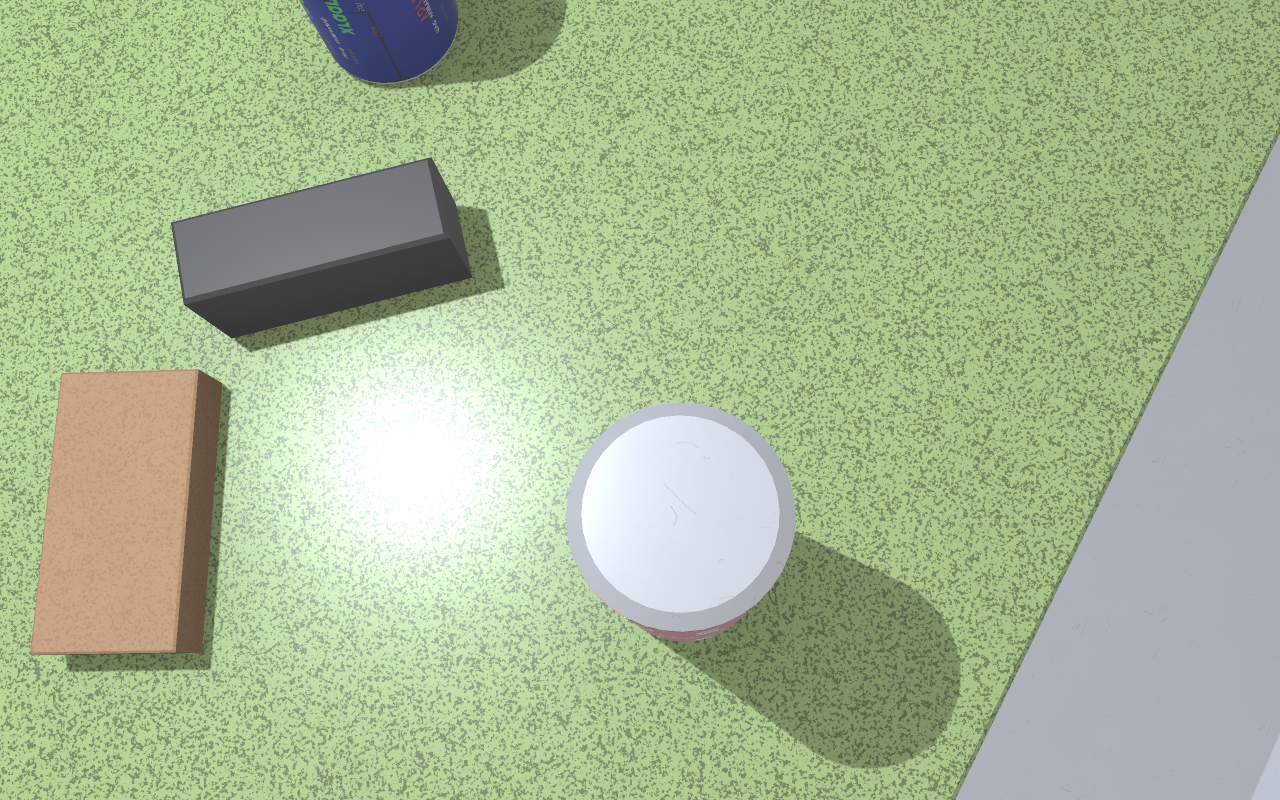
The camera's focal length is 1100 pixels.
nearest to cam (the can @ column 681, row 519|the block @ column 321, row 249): the can
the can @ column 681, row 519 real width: 0.05 meters
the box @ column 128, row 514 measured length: 0.10 meters
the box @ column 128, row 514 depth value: 0.37 meters
